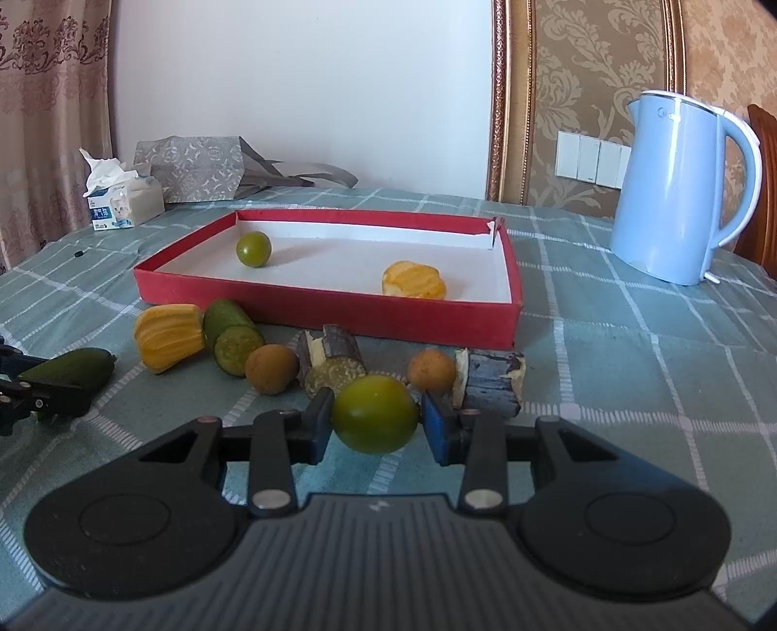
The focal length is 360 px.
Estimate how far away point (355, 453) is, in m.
0.17
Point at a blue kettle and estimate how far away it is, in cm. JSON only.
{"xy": [667, 233], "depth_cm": 32.5}
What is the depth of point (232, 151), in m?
0.56
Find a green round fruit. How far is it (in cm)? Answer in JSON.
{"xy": [373, 412], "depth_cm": 12.3}
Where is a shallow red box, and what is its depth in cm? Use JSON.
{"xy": [322, 272], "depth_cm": 33.1}
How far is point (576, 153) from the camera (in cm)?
57.2
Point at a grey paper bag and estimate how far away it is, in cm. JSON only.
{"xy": [193, 167], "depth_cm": 58.1}
